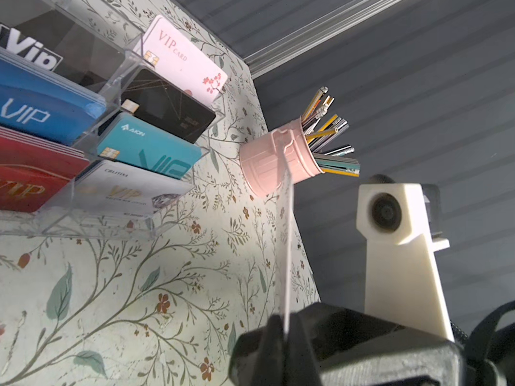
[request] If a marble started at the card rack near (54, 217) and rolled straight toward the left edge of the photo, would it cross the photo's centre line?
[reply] no
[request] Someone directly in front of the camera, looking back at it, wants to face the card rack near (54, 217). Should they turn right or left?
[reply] right
